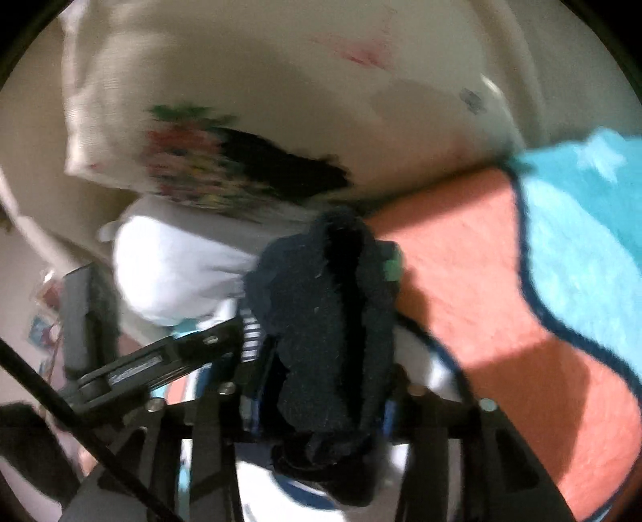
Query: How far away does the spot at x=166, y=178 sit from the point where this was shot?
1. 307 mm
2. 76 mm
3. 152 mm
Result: 3
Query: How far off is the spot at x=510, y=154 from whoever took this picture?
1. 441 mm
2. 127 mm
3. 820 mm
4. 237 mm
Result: 2
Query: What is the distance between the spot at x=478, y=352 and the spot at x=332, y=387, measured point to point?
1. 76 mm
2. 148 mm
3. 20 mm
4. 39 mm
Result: 1
